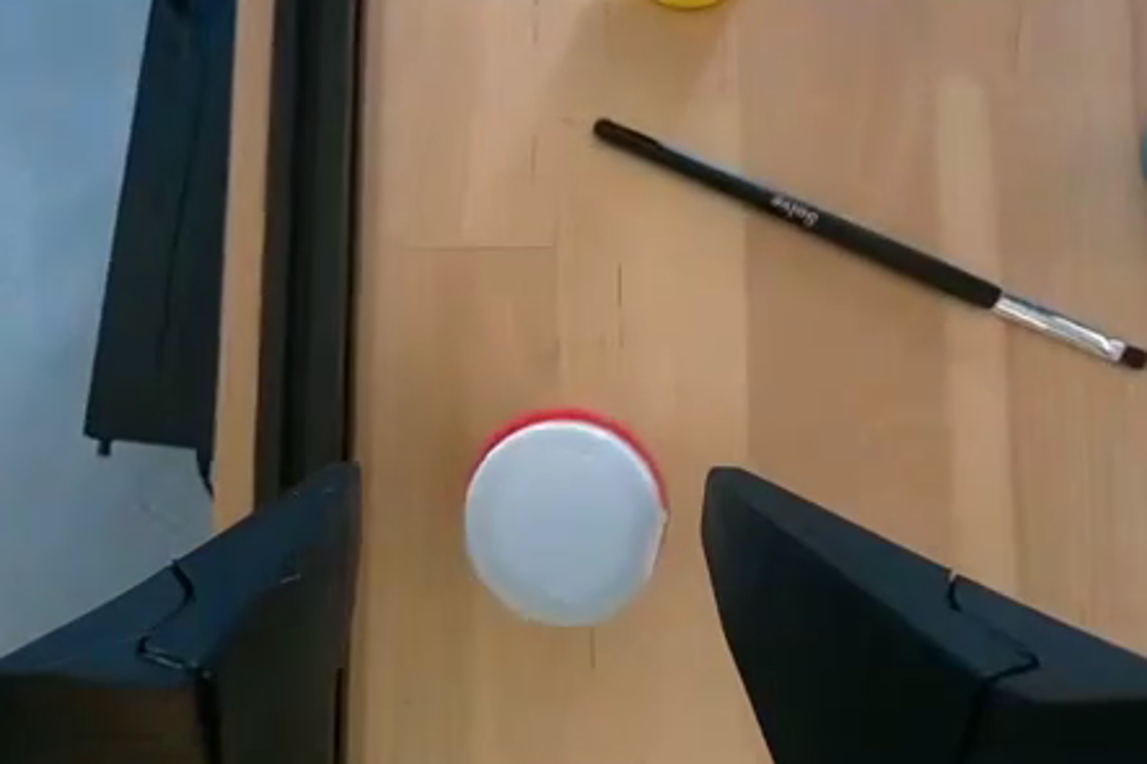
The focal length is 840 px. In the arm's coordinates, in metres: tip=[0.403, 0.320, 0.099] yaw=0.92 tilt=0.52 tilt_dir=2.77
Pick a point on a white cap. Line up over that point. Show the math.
White cap: pixel (563, 516)
Where the gripper would land: (531, 501)
Offset right in the picture: about 0.004 m
Offset up in the picture: about -0.002 m
Picture right, in the arm's axes = (cos(yaw), sin(yaw)) = (cos(0.92), sin(0.92)) = (0.606, 0.796)
Picture up, in the arm's axes = (-sin(yaw), cos(yaw)) = (-0.796, 0.606)
Move = offset right * picture right + offset up * picture up = 0.004 * (0.606, 0.796) + (-0.002) * (-0.796, 0.606) = (0.004, 0.002) m
Target = tip + move = (0.403, 0.320) + (0.004, 0.002) = (0.407, 0.322) m
Distance to move = sqrt(0.004^2 + 0.002^2) = 0.004 m
Lined up before moving (within 0.02 m)? 0.004 < 0.02, so yes
